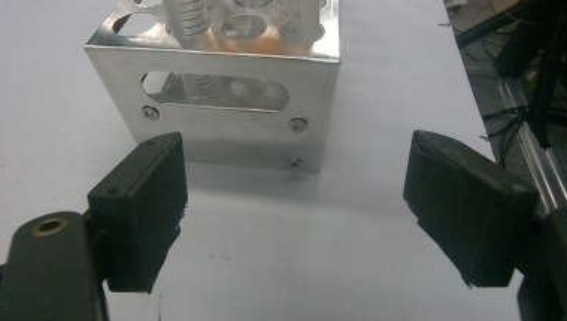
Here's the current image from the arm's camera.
### What is the depth value of the surface at x=291, y=88 in cm? Round it. Number only.
13

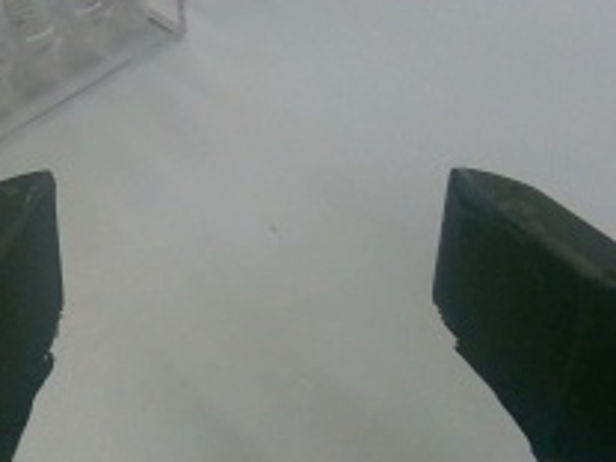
### What is the depth value of the surface at x=119, y=244 in cm? Round it. Number only.
21

